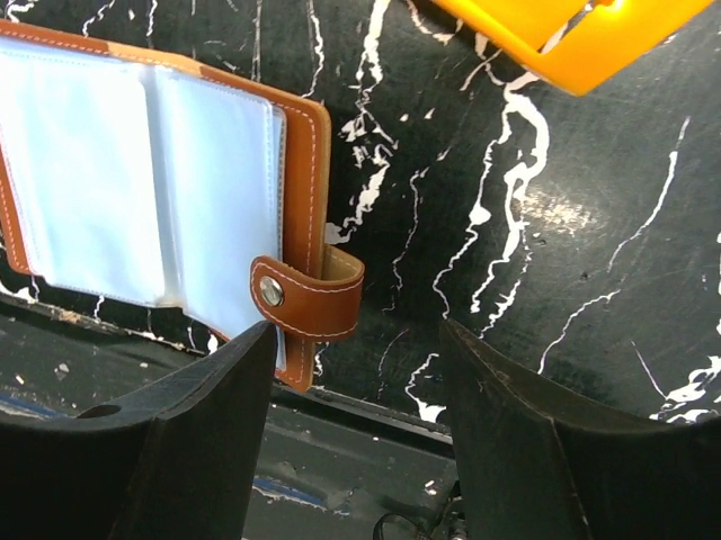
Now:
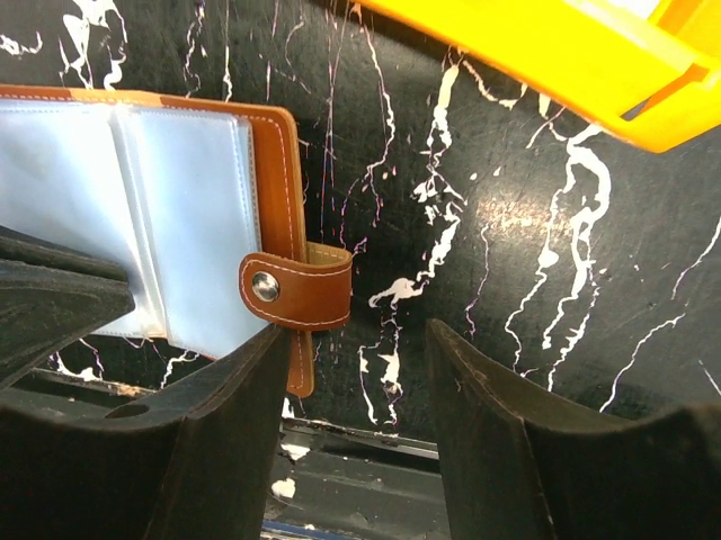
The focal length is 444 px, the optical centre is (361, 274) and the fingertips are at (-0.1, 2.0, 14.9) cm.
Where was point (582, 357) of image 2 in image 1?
[512, 325]
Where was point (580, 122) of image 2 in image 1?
[518, 66]
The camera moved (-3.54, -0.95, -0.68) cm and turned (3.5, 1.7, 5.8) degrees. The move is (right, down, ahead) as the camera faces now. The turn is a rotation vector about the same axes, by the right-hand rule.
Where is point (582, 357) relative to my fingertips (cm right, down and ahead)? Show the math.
Same point in image 1: (512, 325)
Lens distortion: small
With the camera's turn undone = (512, 325) rotated by (-3.5, -1.7, -5.8) degrees = (504, 337)
Parallax in x = 504 - 582 = -78 px
Pixels from centre = 504 - 361 = 143 px
Depth = (focal length * move right - pixels from centre * move ahead) / parallax = (444 * (-3.54) - 143 * (-0.68)) / (-78) = (-1571.76 - (-97.24)) / (-78) = -1474.52 / (-78) = 18.9 cm
Right of the camera = (x - centre x) * depth / focal length = (582 - 361) * 18.9 / 444 = 9.4 cm
Down from the camera = (y - centre y) * depth / focal length = (357 - 274) * 18.9 / 444 = 3.5 cm
Offset = (right, down, depth) - fingertips = (9.4, 3.5, 18.9) - (-0.1, 2.0, 14.9) = (9.5, 1.5, 4.0) cm
Is that point where the fingertips would close? no
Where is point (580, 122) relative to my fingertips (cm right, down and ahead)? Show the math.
Same point in image 1: (518, 66)
Lens distortion: small
With the camera's turn undone = (518, 66) rotated by (-3.5, -1.7, -5.8) degrees = (480, 86)
Parallax in x = 480 - 580 = -100 px
Pixels from centre = 480 - 361 = 119 px
Depth = (focal length * move right - pixels from centre * move ahead) / parallax = (444 * (-3.54) - 119 * (-0.68)) / (-100) = (-1571.76 - (-80.92)) / (-100) = -1490.84 / (-100) = 14.9 cm
Right of the camera ≈ 7.5 cm
Down from the camera ≈ -5.2 cm
Offset = (right, down, depth) - fingertips = (7.5, -5.2, 14.9) - (-0.1, 2.0, 14.9) = (7.6, -7.2, 0.0) cm
Is that point where the fingertips would close? no
